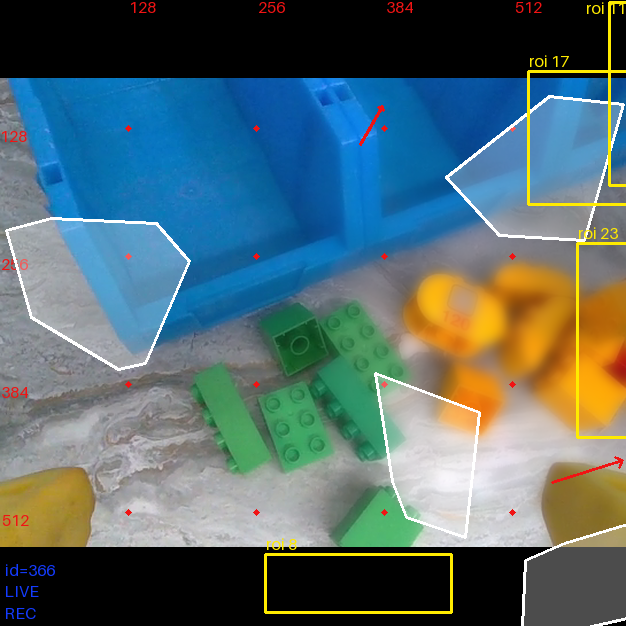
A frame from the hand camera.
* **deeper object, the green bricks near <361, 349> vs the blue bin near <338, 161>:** The green bricks
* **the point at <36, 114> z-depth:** 8.5 inches
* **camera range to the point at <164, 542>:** 10.1 inches
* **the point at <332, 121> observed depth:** 9.3 inches
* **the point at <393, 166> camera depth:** 14.5 inches
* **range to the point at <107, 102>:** 14.1 inches
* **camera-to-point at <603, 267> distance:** 14.3 inches
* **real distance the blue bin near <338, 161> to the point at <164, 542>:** 9.3 inches
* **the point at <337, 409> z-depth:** 10.6 inches
